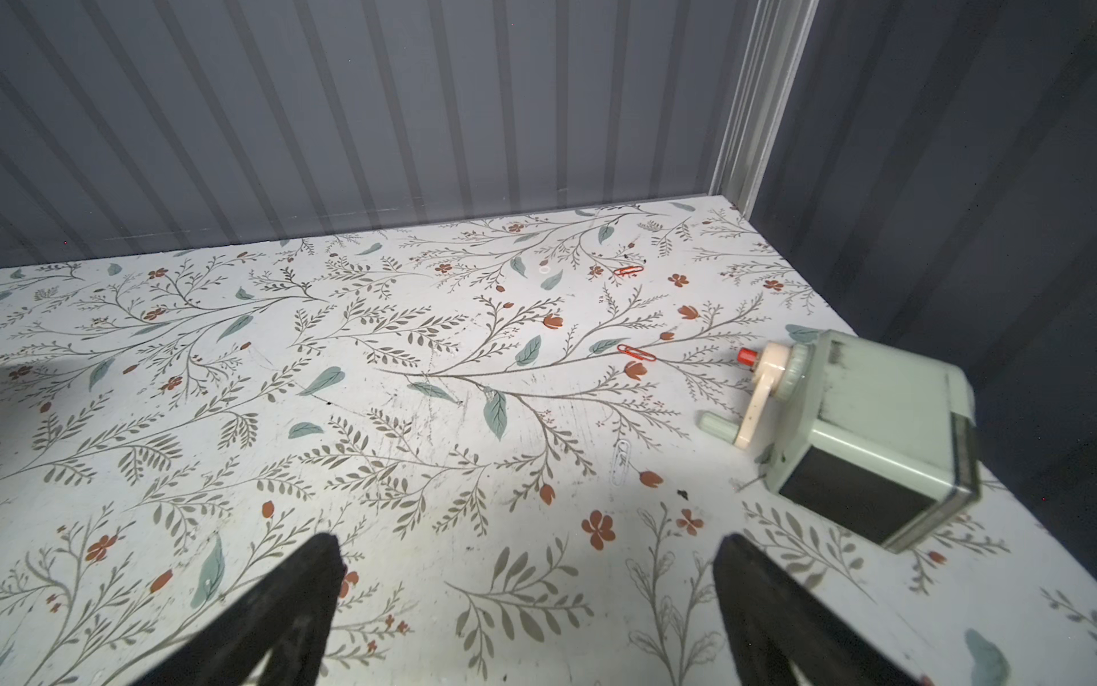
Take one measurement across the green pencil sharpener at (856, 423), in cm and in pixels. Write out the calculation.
Actual size ≈ 8.5 cm
Edges: (813, 510), (894, 348)
Size in the image = sqrt((894 - 813)^2 + (510 - 348)^2) = 181 px
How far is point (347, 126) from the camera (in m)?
0.391
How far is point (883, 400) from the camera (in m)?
0.171
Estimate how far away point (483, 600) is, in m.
0.176
